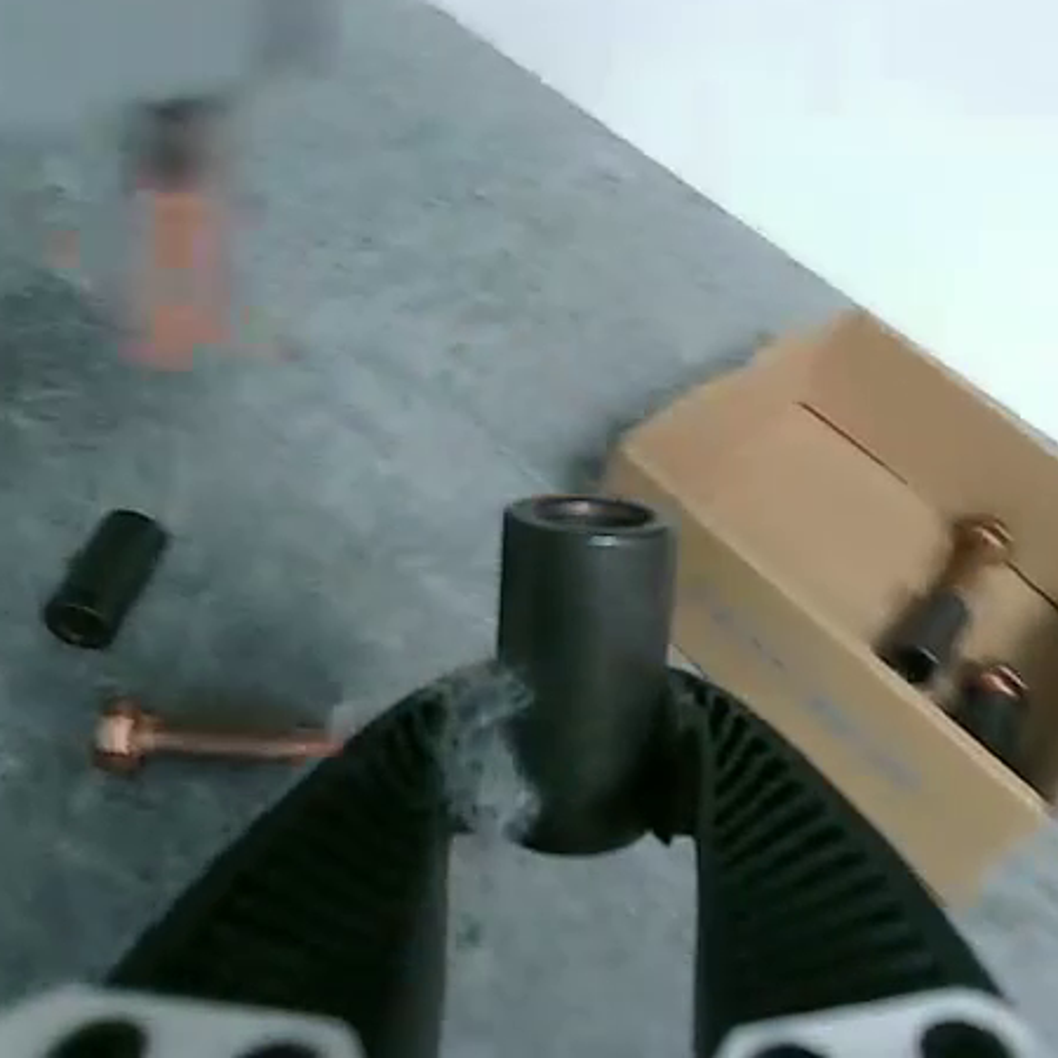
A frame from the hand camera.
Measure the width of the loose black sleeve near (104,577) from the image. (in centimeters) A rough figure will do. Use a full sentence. The loose black sleeve near (104,577) is approximately 2 centimeters in width.
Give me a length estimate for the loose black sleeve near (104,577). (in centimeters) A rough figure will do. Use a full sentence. Measured end to end, the loose black sleeve near (104,577) is approximately 4 centimeters.
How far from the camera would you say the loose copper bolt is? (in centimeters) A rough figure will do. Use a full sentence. The distance from the camera to the loose copper bolt is 26 centimeters.
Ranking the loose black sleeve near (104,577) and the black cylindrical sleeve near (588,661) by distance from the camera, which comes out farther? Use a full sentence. In terms of distance to the camera, between the loose black sleeve near (104,577) and the black cylindrical sleeve near (588,661) the larger belongs to the loose black sleeve.
